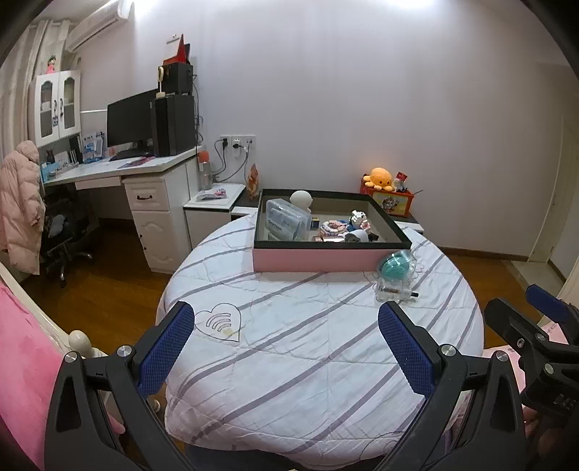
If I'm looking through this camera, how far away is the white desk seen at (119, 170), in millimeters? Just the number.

950

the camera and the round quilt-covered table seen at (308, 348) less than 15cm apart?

No.

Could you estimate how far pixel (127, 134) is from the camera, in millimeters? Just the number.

1181

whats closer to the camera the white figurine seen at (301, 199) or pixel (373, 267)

pixel (373, 267)

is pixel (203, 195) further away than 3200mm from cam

No.

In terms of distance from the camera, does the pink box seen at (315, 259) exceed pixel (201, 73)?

No.

